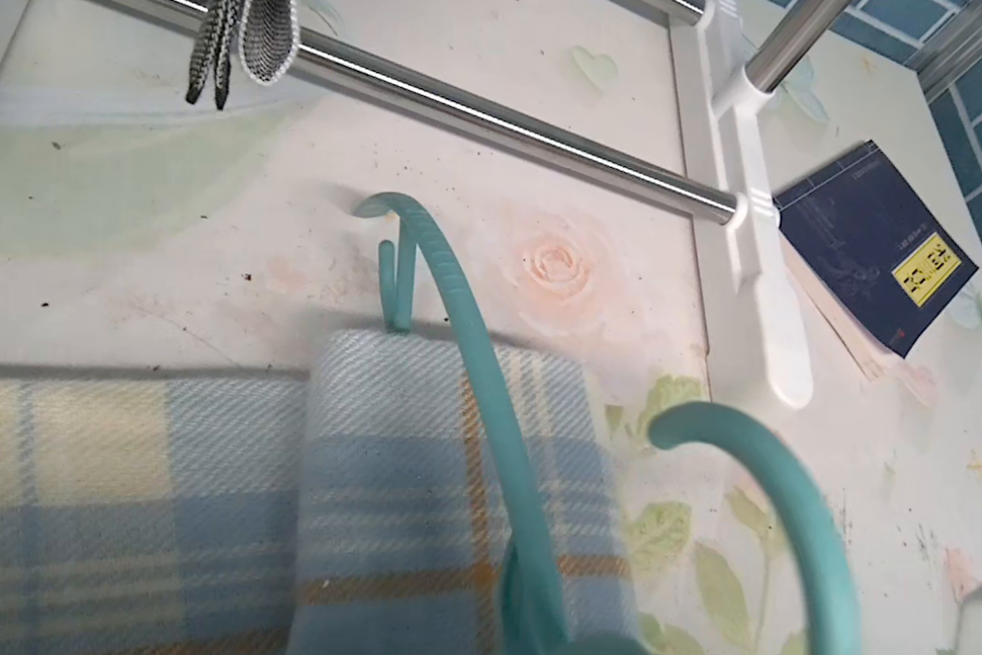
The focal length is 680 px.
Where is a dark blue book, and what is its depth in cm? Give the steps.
Location: (866, 234)
Opposite edges: (815, 172), (937, 315)
Span in the image = sqrt((937 - 815)^2 + (315 - 172)^2) = 188 px
Actual span: about 13.2 cm
Distance = focal length * actual span / span in the image = 680 * 13.2 / 188 = 47.7 cm
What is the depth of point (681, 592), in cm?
30.6
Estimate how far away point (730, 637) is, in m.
0.31
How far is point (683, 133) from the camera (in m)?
0.44
